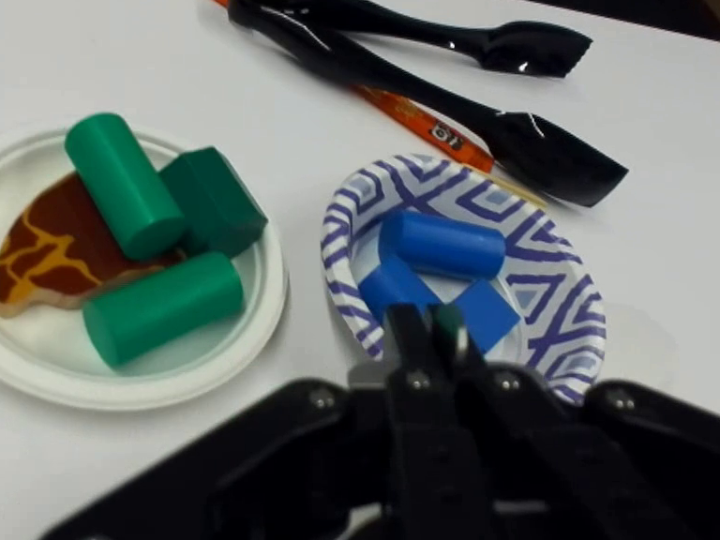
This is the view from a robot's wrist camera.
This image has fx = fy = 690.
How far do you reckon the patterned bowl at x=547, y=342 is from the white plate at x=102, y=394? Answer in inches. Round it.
The distance is about 8 in.
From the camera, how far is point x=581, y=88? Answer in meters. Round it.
Maybe 0.58 m.
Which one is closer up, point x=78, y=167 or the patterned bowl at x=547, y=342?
Point x=78, y=167 is nearer the lens.
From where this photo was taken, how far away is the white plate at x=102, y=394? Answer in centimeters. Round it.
25 cm, roughly.
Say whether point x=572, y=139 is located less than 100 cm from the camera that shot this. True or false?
true
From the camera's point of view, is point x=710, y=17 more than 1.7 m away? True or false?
true
